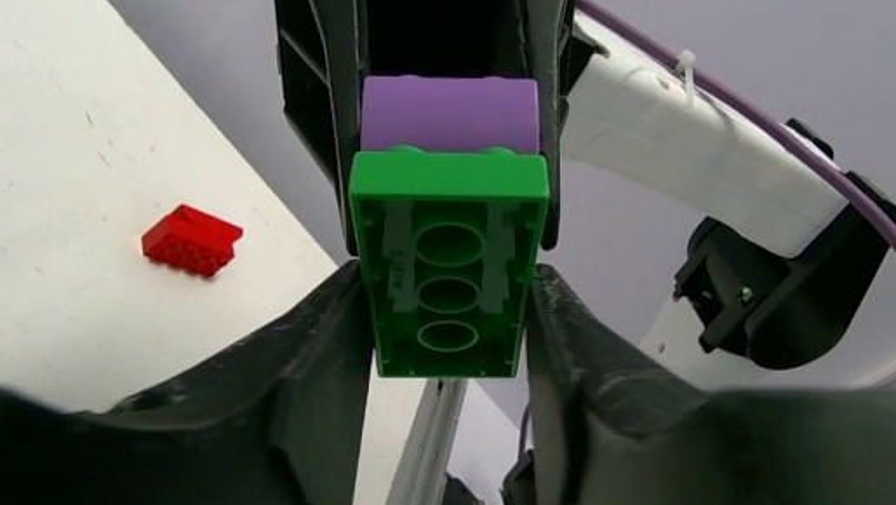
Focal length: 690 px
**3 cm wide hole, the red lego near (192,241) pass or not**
No.

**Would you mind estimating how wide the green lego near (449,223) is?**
3.1 cm.

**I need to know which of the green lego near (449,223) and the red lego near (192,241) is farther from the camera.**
The red lego.

